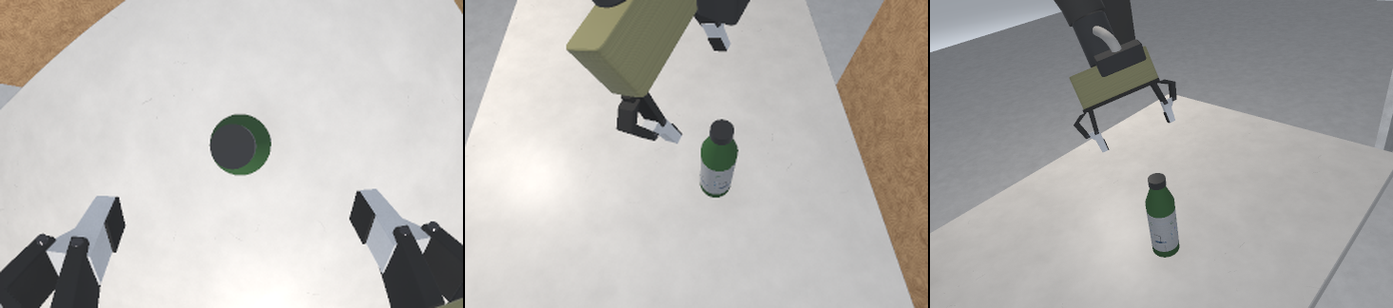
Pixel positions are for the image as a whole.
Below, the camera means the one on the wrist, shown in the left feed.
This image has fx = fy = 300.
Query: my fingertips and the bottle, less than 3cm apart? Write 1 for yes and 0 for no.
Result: 0
